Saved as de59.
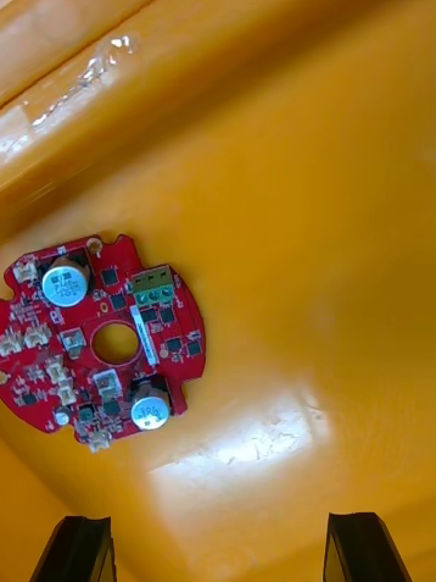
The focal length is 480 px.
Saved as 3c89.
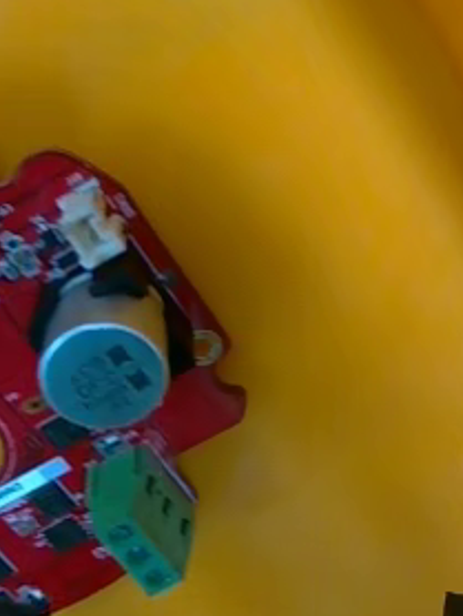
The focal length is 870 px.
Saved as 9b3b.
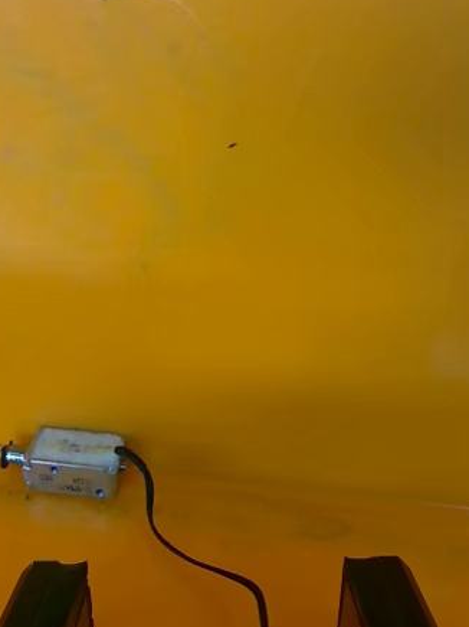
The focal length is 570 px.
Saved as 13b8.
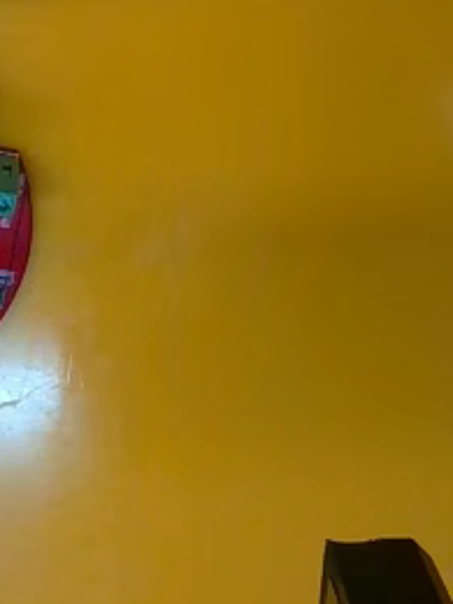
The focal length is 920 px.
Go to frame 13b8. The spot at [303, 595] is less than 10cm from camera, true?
no
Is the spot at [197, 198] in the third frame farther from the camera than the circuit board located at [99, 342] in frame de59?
no
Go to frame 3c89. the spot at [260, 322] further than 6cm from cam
yes
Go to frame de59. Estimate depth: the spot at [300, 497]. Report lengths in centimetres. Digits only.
24
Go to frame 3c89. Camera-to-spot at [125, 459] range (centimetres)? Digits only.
13
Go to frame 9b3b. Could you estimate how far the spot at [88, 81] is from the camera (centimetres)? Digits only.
9
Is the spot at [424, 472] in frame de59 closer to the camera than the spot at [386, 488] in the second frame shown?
no
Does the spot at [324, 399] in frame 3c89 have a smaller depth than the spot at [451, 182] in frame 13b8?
yes
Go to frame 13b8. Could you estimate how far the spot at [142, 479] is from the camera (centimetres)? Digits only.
26
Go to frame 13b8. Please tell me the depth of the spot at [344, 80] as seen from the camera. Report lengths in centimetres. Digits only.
20
